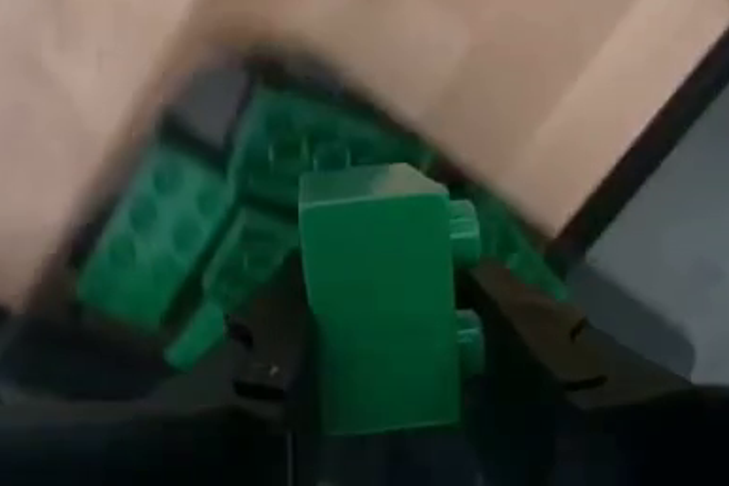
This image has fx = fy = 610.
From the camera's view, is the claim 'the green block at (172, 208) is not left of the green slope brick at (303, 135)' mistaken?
yes

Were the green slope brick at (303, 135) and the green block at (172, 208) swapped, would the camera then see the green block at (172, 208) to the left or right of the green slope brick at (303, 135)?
right

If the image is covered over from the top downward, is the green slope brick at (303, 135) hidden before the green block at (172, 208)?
yes

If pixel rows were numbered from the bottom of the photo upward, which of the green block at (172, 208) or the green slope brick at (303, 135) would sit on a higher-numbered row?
the green slope brick

